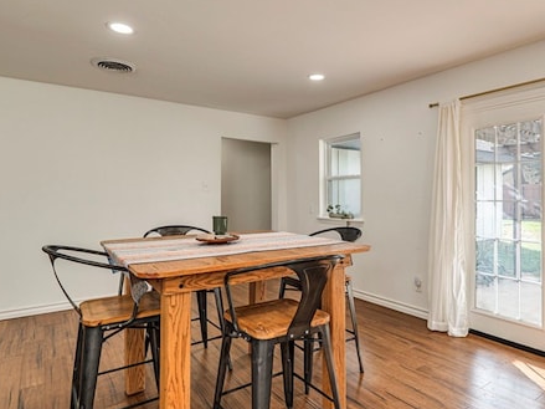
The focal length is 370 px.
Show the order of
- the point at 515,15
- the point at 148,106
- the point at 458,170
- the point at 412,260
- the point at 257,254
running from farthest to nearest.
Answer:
the point at 148,106, the point at 412,260, the point at 458,170, the point at 515,15, the point at 257,254

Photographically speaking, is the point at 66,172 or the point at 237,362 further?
the point at 66,172

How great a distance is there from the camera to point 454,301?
315 centimetres

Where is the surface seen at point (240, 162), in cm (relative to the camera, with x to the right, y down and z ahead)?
(-56, -78, 693)

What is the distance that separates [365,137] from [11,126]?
373 centimetres

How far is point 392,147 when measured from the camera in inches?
155

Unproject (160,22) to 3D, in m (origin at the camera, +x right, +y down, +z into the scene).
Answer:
(-0.75, -1.24, 2.61)

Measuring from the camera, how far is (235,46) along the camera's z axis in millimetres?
2982

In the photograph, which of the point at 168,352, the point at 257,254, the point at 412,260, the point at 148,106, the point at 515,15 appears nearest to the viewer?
the point at 168,352

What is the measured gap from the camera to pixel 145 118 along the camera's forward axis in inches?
183

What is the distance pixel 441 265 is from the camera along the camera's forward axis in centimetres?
322

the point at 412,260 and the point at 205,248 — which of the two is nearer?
the point at 205,248

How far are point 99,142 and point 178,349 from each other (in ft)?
11.2

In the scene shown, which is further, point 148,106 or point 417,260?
point 148,106

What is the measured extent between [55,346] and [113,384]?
3.38 ft

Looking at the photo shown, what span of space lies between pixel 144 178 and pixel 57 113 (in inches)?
43.1

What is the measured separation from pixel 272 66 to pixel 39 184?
2734 millimetres

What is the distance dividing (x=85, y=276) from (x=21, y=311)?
0.62 metres

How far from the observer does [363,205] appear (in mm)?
4343

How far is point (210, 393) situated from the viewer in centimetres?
238

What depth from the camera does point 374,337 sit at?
10.4ft

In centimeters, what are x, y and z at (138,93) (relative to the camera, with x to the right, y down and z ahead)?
(-153, -128, 446)

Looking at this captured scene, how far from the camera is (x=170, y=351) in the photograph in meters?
1.63
